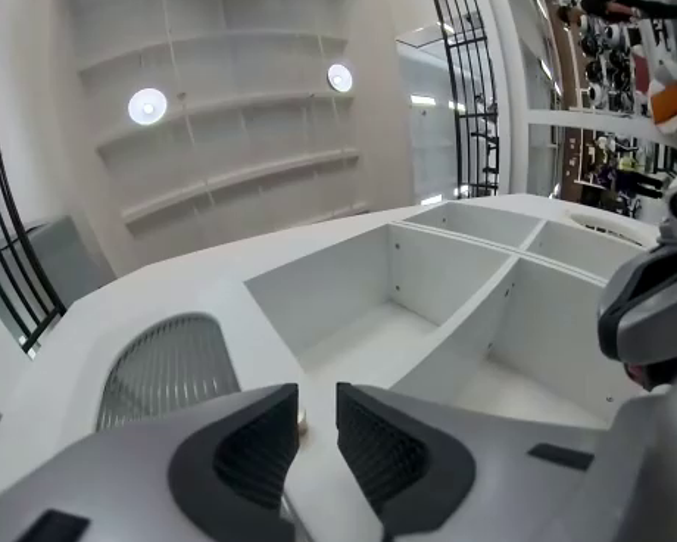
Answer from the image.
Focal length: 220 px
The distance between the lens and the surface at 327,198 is 15 ft.
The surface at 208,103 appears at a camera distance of 9 ft.
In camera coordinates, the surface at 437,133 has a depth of 16 ft.
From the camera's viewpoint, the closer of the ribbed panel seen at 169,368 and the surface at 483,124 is the ribbed panel seen at 169,368.
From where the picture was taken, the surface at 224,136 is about 10 ft away.
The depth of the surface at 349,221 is 5 ft.
